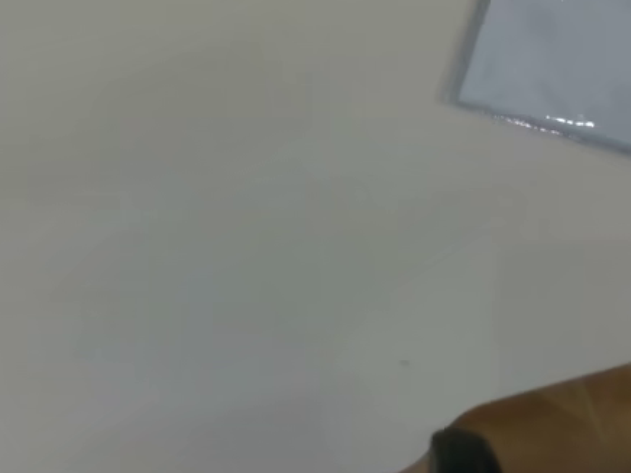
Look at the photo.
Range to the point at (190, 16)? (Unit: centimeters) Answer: I'd estimate 56.7 cm.
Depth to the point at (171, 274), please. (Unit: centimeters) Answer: I'd say 52.6 cm.
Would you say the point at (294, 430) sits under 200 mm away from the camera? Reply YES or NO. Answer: NO.
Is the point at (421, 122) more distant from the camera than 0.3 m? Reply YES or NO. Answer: YES.
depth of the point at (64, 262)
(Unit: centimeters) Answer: 52.7 cm.
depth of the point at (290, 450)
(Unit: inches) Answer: Depth: 19.7 in.
